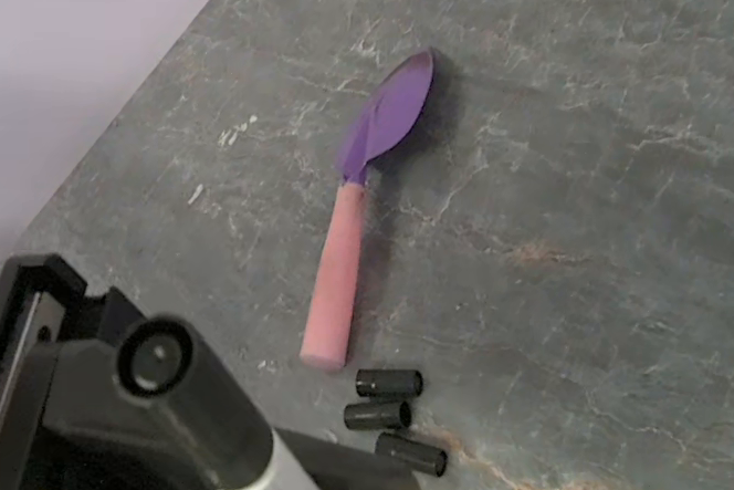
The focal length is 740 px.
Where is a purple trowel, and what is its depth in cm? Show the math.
Pixel: (388, 114)
Endpoints: (309, 364), (401, 63)
Span in the image = sqrt((401 - 309)**2 + (364 - 63)**2) = 315 px
True span ~ 19.2 cm
Distance from the camera = focal length * true span / span in the image = 740 * 19.2 / 315 = 45.1 cm
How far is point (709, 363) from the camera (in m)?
0.314
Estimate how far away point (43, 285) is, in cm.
19.1
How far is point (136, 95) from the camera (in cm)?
67.6
